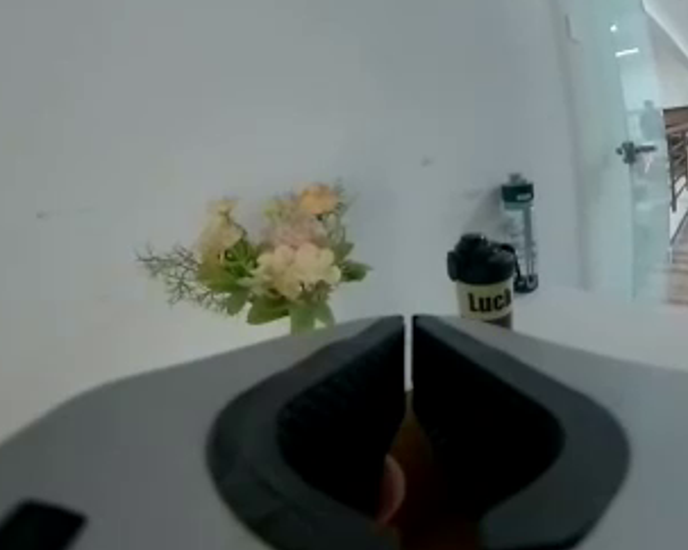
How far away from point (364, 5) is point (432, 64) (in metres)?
0.172

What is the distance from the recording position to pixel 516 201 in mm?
645

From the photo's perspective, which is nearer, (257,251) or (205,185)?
(257,251)

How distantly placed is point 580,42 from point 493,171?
715mm

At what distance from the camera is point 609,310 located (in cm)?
55.1

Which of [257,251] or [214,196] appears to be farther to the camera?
[214,196]

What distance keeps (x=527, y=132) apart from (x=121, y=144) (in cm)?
81.5

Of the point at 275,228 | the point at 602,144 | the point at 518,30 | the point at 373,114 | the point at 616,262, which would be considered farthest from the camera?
the point at 616,262

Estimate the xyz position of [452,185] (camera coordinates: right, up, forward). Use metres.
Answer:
(0.205, 0.163, 0.611)

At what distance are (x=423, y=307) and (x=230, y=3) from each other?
1.912 ft

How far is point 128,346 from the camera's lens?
1.375ft

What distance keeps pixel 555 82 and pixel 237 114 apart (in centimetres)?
86.3

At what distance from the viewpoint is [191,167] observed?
40.4cm

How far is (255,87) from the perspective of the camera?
0.411 metres

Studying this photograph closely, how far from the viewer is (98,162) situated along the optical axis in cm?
35.4

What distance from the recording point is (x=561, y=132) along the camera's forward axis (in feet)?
2.571

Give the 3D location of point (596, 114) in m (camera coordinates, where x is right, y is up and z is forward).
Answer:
(0.864, 0.494, 0.884)

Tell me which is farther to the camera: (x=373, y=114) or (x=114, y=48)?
(x=373, y=114)

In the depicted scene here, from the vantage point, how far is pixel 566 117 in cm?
78.8

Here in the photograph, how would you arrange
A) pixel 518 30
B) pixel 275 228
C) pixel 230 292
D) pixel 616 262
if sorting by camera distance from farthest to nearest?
pixel 616 262
pixel 518 30
pixel 275 228
pixel 230 292

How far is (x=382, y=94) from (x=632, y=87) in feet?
4.710

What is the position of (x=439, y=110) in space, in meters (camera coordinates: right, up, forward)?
(0.174, 0.297, 0.561)

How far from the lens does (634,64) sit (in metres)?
1.050
